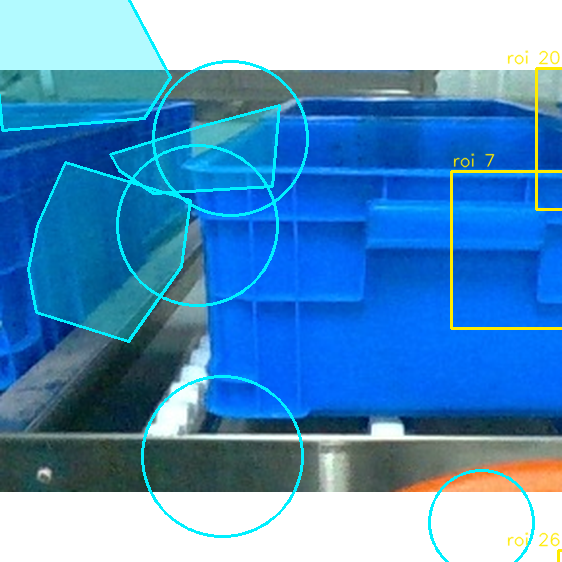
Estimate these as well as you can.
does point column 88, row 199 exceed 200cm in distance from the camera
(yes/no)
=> No.
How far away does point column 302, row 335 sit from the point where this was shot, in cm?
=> 49.4
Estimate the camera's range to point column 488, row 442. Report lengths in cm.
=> 44.1
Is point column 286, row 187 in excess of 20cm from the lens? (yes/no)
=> Yes.
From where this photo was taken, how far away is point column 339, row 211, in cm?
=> 46.7
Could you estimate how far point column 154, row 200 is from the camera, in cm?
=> 108.3
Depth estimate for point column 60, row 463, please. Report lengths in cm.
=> 46.6
